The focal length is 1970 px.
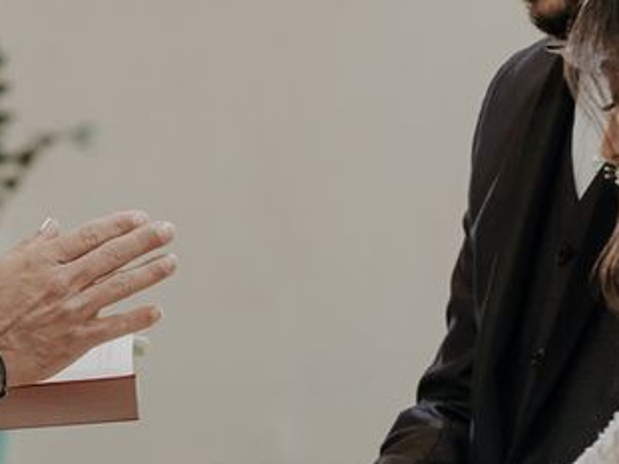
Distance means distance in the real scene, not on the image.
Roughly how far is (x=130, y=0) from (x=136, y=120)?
0.50m

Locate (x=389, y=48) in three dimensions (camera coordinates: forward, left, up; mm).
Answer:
(7809, -315, 725)

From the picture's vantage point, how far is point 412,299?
25.6ft

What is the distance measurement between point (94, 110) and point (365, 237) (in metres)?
1.30

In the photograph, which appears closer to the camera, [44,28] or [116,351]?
[116,351]

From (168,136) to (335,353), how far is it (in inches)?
44.9

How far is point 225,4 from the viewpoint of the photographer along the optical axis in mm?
8032

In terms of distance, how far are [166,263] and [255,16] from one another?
18.2 ft

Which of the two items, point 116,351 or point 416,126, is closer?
point 116,351

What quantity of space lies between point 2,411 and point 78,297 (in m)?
0.19

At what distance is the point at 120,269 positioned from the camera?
2549 millimetres

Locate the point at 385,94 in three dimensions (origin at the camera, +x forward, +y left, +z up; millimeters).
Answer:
(7832, -300, 545)

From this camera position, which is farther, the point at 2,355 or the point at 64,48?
the point at 64,48

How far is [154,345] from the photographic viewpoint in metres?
8.16

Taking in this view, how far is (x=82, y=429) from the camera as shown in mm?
8224

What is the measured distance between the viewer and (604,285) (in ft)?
7.76

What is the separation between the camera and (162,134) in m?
8.15

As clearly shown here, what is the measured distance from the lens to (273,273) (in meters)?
8.00

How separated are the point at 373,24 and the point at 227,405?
1.65 meters

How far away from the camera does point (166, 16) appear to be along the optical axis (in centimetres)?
813

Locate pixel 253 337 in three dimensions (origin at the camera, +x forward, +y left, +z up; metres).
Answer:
(8.03, 0.23, -0.43)
